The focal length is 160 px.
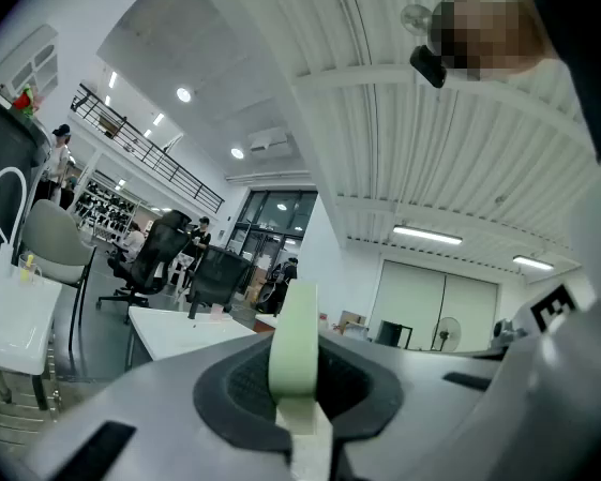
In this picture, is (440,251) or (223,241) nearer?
(440,251)

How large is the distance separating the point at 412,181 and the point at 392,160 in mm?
469

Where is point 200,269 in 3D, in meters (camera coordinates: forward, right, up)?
(1.378, -0.955, -0.271)

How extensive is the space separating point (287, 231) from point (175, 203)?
437.3 centimetres

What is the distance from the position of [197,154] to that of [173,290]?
5.755 metres

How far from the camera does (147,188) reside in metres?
4.014

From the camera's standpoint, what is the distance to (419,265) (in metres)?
3.626

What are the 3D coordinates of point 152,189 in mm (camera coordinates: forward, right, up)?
(4182, -4978, 1835)

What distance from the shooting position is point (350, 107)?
1.331m

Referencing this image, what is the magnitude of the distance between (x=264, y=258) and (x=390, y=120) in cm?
519.6

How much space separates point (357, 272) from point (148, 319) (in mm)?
4220

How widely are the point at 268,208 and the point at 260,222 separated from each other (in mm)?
673

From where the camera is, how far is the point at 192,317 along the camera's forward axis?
0.783 m

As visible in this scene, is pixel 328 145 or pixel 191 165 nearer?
pixel 328 145

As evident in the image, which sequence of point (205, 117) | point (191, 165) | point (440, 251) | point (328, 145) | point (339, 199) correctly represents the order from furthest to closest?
1. point (191, 165)
2. point (205, 117)
3. point (440, 251)
4. point (339, 199)
5. point (328, 145)

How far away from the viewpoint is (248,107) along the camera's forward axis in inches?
166.55

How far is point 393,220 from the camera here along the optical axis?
2617 millimetres

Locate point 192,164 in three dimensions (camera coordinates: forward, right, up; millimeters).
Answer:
(5437, -4294, 3126)

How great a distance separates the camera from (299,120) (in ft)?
4.649

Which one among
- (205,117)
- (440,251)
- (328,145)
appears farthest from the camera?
(205,117)

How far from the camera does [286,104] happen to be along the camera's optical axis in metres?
1.275

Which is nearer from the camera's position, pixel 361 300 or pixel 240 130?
pixel 361 300

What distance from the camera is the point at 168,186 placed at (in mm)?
4636
